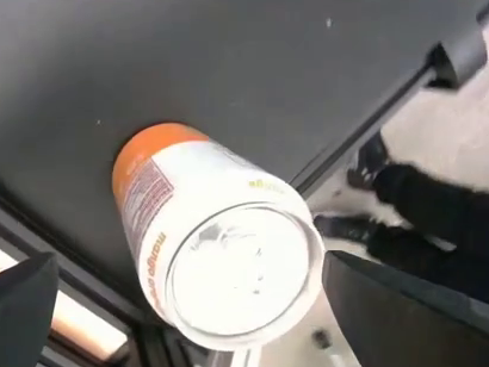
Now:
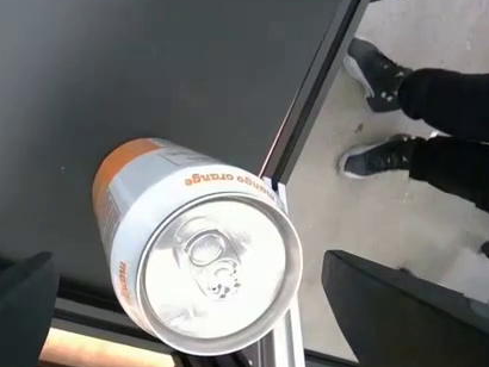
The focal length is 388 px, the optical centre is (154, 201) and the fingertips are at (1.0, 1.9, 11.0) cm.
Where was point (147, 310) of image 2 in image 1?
[169, 295]
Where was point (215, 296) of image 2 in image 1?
[234, 295]
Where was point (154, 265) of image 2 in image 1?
[190, 252]
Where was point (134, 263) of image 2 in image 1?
[176, 242]
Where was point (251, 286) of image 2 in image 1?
[266, 297]
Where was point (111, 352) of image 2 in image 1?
[69, 313]
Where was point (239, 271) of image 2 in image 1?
[263, 279]
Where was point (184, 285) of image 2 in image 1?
[212, 278]
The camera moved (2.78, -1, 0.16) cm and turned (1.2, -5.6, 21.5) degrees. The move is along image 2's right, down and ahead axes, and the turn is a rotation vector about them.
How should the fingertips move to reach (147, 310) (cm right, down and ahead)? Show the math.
Same point in image 1: (169, 295)
Lens distortion: small
With the camera's turn undone = (169, 295) rotated by (-1.2, 5.6, -21.5) degrees = (242, 285)
Parallax in x = 242 - 147 = 95 px
Pixels from centre = 242 - 154 = 88 px
Depth = (focal length · move right - pixels from centre · move ahead) / parallax = (388 · 2.78 - 88 · 0.16) / 95 = (1078.64 - 14.08) / 95 = 1064.56 / 95 = 11.2 cm
Right of the camera = (x - centre x) · depth / focal length = (147 - 154) · 11.2 / 388 = -0.2 cm
Down from the camera = (y - centre y) · depth / focal length = (310 - 201) · 11.2 / 388 = 3.1 cm
From the fingertips = (right, down, depth) - fingertips = (-0.2, 3.1, 11.2) - (1.0, 1.9, 11.0) = (-1.2, 1.2, 0.2) cm
Between the fingers? maybe
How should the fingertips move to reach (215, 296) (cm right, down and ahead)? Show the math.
Same point in image 1: (234, 295)
Lens distortion: small
With the camera's turn undone = (234, 295) rotated by (-1.2, 5.6, -21.5) degrees = (306, 262)
Parallax in x = 306 - 215 = 91 px
Pixels from centre = 306 - 154 = 152 px
Depth = (focal length · move right - pixels from centre · move ahead) / parallax = (388 · 2.78 - 152 · 0.16) / 91 = (1078.64 - 24.32) / 91 = 1054.32 / 91 = 11.6 cm
Right of the camera = (x - centre x) · depth / focal length = (215 - 154) · 11.6 / 388 = 1.8 cm
Down from the camera = (y - centre y) · depth / focal length = (296 - 201) · 11.6 / 388 = 2.8 cm
From the fingertips = (right, down, depth) - fingertips = (1.8, 2.8, 11.6) - (1.0, 1.9, 11.0) = (0.8, 0.9, 0.6) cm
Between the fingers? maybe
